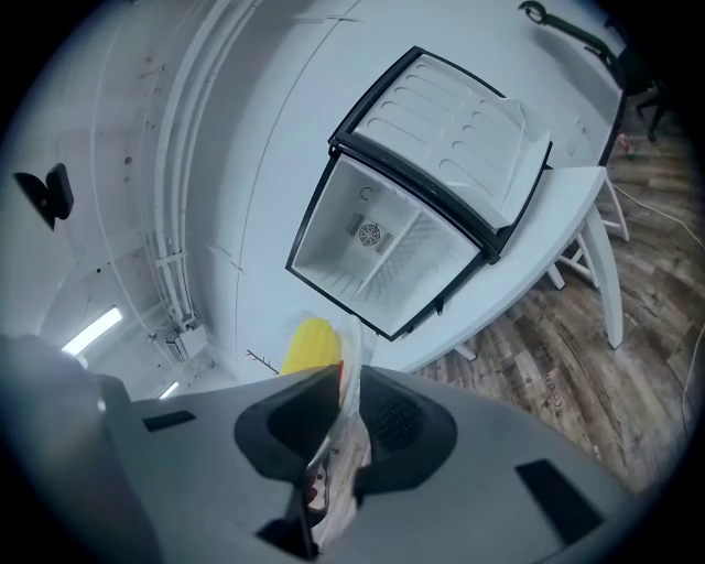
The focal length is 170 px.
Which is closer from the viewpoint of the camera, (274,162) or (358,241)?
(358,241)

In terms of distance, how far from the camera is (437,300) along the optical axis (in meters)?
0.438

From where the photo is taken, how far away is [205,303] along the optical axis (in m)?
2.250

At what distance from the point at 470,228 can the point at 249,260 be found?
1.758 m

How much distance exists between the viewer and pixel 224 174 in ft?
3.903

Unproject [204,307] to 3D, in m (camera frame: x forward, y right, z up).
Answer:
(2.333, -2.431, -0.434)

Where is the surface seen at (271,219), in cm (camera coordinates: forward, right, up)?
(127.4, -62.4, 52.3)

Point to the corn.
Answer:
(308, 344)

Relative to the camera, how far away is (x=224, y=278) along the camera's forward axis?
178.9 cm

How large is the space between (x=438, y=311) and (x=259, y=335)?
2.263 meters

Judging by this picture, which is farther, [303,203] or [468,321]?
[303,203]

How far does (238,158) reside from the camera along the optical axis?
108.7cm

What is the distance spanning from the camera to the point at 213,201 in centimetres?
135.3

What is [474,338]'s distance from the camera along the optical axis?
3.340 feet

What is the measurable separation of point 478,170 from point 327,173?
1.146 ft

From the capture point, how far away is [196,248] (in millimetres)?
1737

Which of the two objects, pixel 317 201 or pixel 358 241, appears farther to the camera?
pixel 358 241

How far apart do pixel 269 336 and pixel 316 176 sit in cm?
189.1
